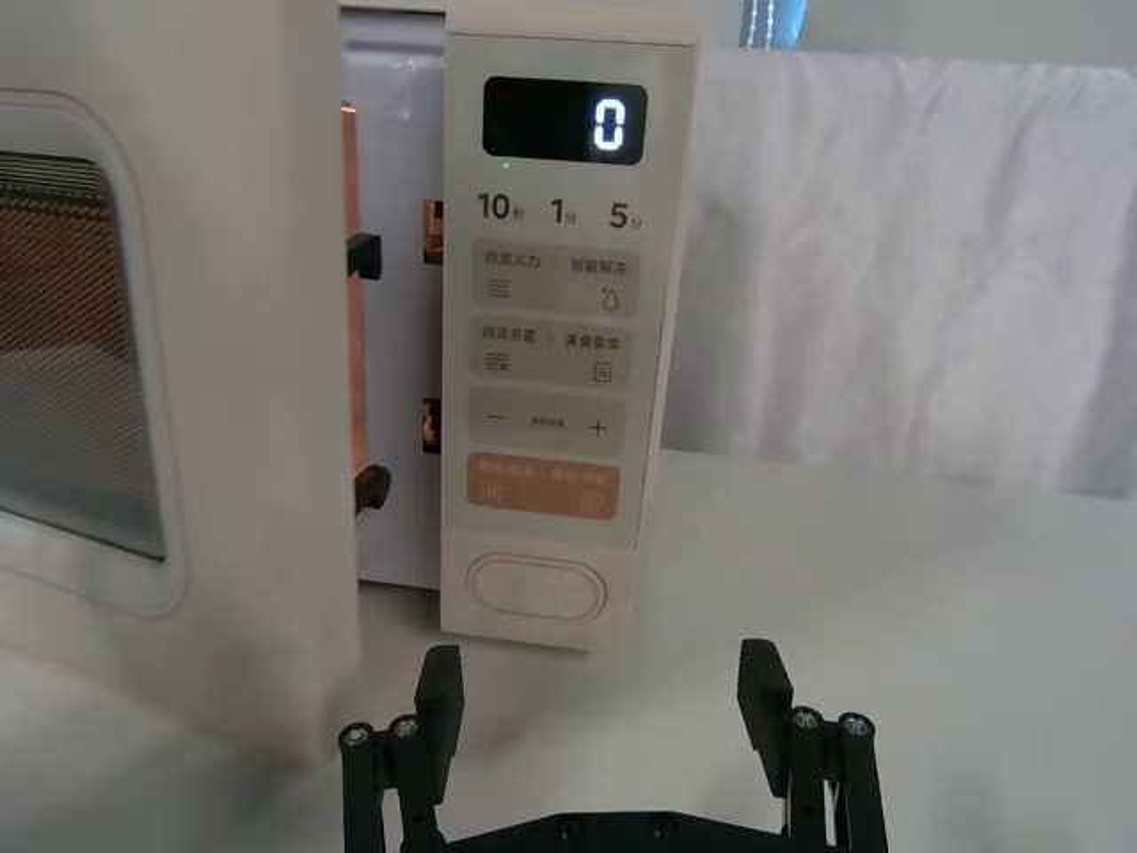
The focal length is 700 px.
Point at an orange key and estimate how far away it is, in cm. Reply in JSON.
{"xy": [542, 486], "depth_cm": 26.9}
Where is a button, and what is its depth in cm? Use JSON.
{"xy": [535, 589], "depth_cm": 28.6}
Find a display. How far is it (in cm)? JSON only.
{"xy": [564, 121], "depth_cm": 22.4}
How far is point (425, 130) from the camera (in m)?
0.231
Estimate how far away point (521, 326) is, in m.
0.249
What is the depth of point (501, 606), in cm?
29.2
